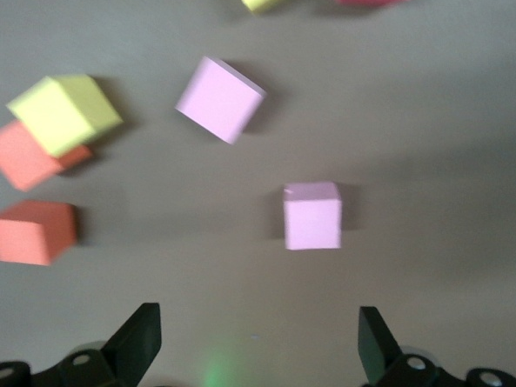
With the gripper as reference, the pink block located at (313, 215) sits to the right.
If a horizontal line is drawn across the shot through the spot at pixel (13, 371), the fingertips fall above it.
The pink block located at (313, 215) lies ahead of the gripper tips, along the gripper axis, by 8 inches.
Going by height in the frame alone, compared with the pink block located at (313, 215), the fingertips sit lower.
